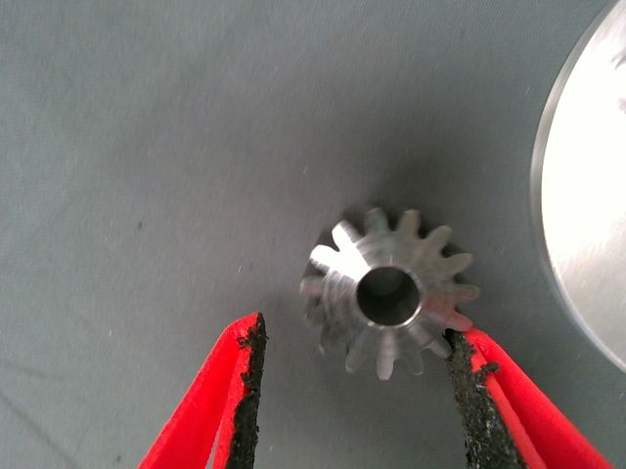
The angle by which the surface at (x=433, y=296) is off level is 46 degrees.
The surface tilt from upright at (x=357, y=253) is 43 degrees.
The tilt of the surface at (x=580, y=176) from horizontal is 3 degrees.
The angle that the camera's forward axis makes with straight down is 10 degrees.
